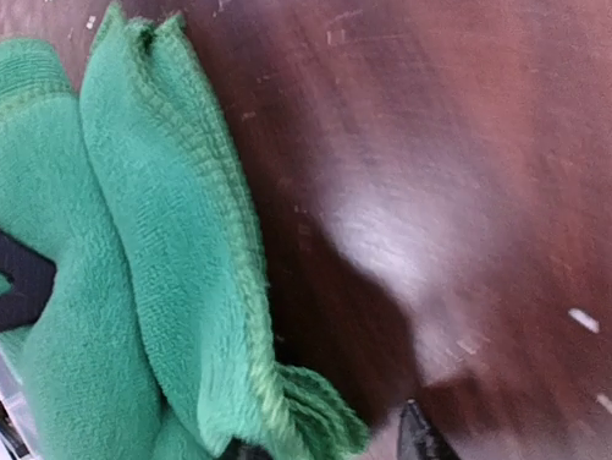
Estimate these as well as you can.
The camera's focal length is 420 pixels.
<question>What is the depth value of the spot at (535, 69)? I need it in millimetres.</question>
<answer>64 mm.</answer>
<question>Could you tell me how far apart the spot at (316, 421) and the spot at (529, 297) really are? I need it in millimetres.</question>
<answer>59 mm.</answer>
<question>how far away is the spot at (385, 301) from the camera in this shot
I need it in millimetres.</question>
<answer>94 mm.</answer>
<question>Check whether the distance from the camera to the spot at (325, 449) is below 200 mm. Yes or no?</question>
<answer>Yes.</answer>
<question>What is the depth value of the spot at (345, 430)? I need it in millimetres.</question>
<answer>101 mm.</answer>
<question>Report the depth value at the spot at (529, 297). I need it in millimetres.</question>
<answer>75 mm.</answer>
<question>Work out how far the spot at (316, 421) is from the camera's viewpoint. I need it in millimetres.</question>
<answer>97 mm.</answer>
